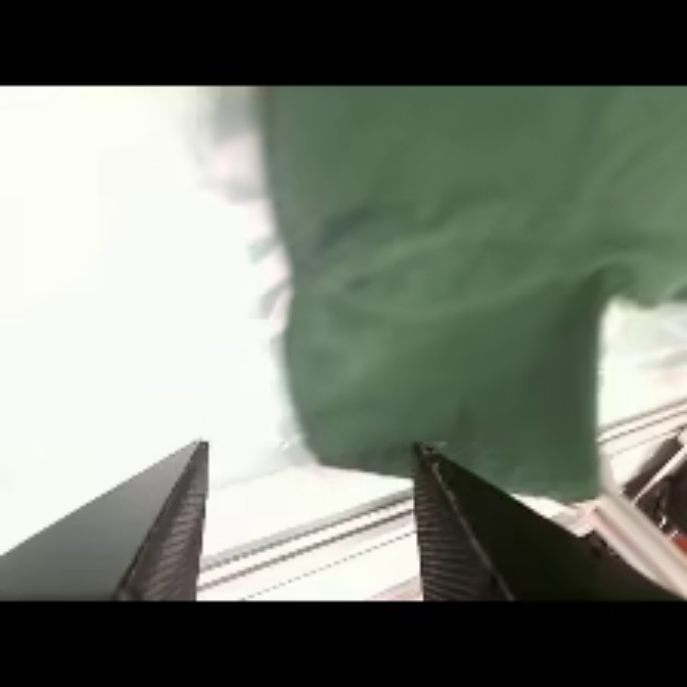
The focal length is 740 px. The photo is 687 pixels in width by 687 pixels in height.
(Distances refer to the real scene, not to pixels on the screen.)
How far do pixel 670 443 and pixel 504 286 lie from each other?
419 millimetres

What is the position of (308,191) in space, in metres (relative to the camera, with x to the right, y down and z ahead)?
(-0.003, -0.045, 0.201)

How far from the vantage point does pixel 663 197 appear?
0.319 m

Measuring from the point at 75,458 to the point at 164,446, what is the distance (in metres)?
0.030

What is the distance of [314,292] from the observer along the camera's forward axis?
0.759 ft

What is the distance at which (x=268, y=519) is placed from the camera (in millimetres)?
318

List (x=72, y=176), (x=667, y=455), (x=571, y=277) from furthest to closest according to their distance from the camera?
(x=667, y=455), (x=571, y=277), (x=72, y=176)

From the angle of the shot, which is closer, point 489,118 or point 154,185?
point 154,185

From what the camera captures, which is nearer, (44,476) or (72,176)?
(72,176)

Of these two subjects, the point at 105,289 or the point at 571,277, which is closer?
the point at 105,289

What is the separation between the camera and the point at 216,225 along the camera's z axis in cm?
19.2

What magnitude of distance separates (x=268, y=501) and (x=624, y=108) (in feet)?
0.659

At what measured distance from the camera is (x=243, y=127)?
0.581 feet

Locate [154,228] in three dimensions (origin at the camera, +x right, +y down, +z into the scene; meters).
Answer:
(-0.041, -0.031, 0.182)

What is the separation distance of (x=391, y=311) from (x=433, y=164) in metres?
0.058

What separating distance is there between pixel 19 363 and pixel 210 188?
0.214ft

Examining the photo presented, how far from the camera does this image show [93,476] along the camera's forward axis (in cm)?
23.4

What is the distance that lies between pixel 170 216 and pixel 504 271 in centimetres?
15.0

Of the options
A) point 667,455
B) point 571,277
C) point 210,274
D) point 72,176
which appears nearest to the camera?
point 72,176

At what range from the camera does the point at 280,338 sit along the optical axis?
0.237 meters

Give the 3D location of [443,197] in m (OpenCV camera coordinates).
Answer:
(0.039, -0.050, 0.235)

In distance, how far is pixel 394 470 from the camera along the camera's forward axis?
0.354m

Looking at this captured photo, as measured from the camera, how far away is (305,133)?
188 mm
